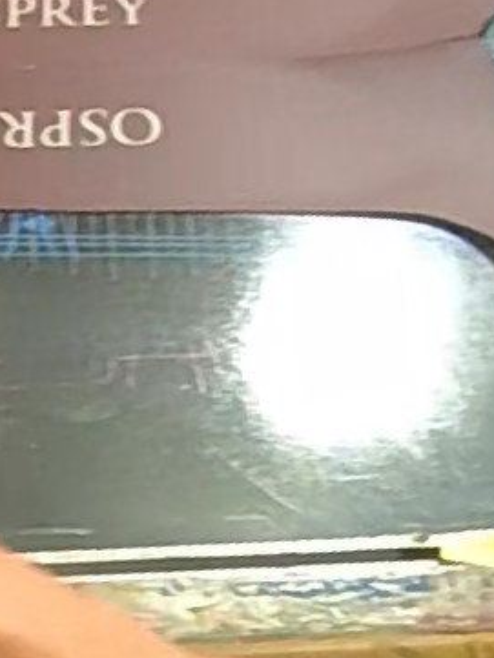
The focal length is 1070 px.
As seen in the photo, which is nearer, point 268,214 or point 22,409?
point 22,409

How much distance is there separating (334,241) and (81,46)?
193 millimetres

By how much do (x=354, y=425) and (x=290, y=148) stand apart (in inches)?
6.53

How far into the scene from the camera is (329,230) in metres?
0.568

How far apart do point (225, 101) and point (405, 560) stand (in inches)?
11.11

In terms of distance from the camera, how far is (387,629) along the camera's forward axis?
428 millimetres

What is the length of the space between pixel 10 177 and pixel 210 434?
18.0cm

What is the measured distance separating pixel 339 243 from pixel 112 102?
5.87 inches

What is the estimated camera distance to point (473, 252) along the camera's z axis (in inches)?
22.37

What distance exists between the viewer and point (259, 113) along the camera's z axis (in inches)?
23.70

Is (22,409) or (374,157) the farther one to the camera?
(374,157)

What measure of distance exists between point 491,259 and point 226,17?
21.4 cm

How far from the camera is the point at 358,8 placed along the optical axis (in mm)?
652

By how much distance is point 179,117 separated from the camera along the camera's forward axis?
0.597 m

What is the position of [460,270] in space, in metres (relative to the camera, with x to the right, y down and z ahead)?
(0.107, -0.028, 0.561)

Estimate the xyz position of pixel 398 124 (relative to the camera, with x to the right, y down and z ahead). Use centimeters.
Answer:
(8.0, -10.9, 60.3)

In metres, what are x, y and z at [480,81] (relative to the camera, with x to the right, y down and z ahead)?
(0.130, -0.138, 0.638)

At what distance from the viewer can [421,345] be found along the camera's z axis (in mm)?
535

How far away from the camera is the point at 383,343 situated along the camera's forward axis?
532 mm

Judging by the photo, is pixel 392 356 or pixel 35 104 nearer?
pixel 392 356

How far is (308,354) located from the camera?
524mm
